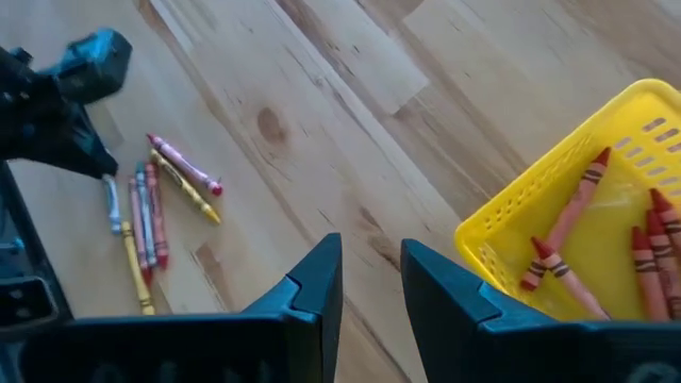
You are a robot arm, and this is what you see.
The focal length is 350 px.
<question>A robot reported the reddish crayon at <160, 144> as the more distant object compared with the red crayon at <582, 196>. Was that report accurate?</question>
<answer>yes</answer>
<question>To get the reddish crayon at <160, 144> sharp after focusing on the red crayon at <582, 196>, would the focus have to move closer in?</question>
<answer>no</answer>
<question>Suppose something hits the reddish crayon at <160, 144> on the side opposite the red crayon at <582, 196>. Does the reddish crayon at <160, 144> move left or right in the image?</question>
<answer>right</answer>
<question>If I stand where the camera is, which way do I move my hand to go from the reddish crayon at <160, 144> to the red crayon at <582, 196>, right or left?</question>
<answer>right</answer>
